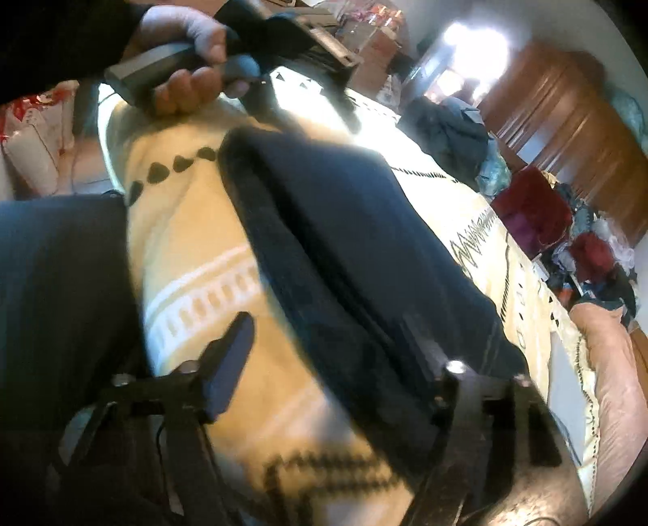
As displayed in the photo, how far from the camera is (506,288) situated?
454 mm

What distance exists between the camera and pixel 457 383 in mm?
68

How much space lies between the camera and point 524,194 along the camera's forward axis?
124.1cm

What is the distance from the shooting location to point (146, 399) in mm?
56

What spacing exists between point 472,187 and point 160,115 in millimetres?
1200

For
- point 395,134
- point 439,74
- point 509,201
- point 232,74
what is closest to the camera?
point 232,74

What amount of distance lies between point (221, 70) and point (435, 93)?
303.8cm

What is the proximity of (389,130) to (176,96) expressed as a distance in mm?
764

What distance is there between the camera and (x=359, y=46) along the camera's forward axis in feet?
4.309

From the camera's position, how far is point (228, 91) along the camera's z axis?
167 mm

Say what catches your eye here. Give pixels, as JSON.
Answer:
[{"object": "pants", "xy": [344, 251]}, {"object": "dark cloth", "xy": [61, 291]}, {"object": "wooden wardrobe", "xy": [567, 134]}]

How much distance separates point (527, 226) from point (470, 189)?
2.408 ft

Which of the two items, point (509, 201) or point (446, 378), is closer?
point (446, 378)

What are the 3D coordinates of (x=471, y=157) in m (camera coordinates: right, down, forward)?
(0.623, -0.416, 0.826)

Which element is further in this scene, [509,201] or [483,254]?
[509,201]

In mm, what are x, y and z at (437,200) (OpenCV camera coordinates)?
(267, -131, 511)

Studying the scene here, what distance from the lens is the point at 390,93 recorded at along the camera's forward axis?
1849 millimetres

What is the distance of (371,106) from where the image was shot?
913mm
